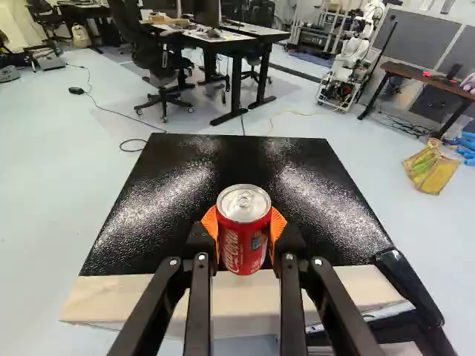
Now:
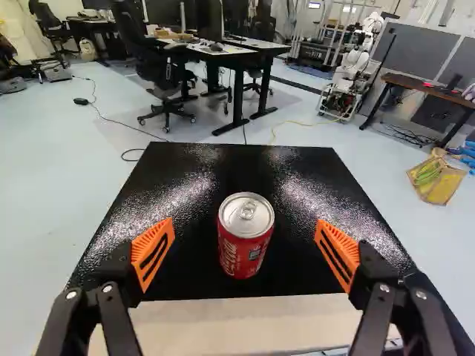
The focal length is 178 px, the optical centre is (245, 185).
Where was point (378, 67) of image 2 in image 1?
[378, 56]
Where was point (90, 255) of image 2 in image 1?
[105, 236]
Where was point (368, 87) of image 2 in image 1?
[368, 75]
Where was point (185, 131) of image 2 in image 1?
[183, 121]
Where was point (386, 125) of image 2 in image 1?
[384, 115]
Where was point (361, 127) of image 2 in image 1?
[359, 117]
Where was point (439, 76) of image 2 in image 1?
[439, 66]
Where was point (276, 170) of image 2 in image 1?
[271, 160]
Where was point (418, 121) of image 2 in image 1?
[417, 111]
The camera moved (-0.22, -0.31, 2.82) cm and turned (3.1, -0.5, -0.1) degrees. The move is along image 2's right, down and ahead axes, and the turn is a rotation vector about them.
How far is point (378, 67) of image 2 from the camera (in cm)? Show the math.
Same point in image 1: (378, 56)
Lens distortion: small
Without the rotation = (378, 56) rotated by (-3.1, 0.5, 0.1) degrees = (376, 70)
Shift in y = 70 − 67 = 3 px, too small to triangulate
Depth by eye ≈ 224.4 cm
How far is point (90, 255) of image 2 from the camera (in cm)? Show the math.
Same point in image 1: (105, 236)
Lens distortion: small
Without the rotation = (105, 236) rotated by (-3.1, 0.5, 0.1) degrees = (105, 246)
Shift in x = 105 − 90 = 15 px
Pixels from centre = 105 − 245 = -140 px
Depth = (focal length × move right − pixels from centre × move ahead) / shift = (178 × (-0.22) − (-140) × 2.82) / 15 = (-39.16 − (-394.8)) / 15 = 355.64 / 15 = 23.7 cm
